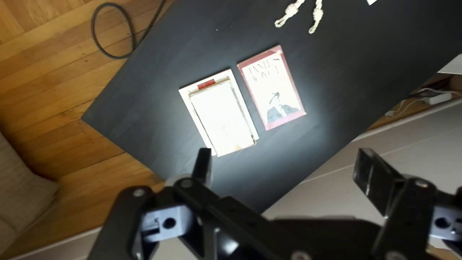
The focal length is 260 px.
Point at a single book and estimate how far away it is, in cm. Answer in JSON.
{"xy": [270, 87], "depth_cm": 63.9}
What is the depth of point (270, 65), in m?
0.620
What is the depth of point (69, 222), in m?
1.416
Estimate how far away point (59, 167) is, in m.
1.281
